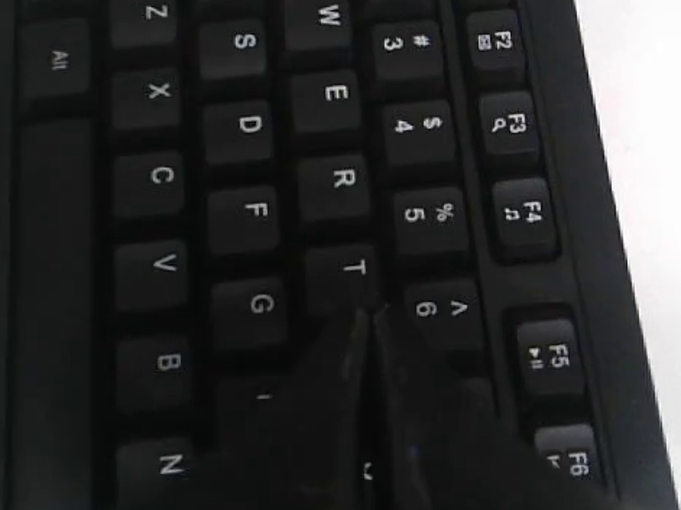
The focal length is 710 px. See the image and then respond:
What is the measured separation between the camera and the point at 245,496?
6.3 cm

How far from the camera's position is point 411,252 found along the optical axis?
0.14 meters

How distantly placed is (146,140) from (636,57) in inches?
4.62

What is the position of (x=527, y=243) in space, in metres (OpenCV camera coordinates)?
(0.037, -0.002, 0.141)

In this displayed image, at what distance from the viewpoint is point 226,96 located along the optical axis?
0.15 meters

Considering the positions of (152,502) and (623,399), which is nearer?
(152,502)

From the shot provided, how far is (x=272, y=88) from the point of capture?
0.504ft

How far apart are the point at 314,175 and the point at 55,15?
0.07 metres

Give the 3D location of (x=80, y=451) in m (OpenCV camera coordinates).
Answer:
(-0.049, 0.037, 0.140)

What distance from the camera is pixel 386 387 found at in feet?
0.30

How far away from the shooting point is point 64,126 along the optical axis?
0.15m

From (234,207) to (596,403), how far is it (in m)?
0.08

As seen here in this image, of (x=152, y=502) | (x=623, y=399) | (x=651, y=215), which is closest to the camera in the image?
(x=152, y=502)

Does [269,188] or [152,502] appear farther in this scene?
[269,188]

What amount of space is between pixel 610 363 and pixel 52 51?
13.4 cm

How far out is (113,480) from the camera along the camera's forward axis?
13.9cm

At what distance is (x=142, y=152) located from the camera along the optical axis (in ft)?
0.50

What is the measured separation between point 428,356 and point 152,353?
66 mm

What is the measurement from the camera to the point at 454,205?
14.4 centimetres

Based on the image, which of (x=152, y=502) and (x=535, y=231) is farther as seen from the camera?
(x=535, y=231)

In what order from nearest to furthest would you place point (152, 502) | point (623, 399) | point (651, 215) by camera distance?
1. point (152, 502)
2. point (623, 399)
3. point (651, 215)

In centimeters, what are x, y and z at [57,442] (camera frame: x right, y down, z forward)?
(-5.4, 3.5, 14.1)

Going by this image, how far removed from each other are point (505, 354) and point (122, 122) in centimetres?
9.3
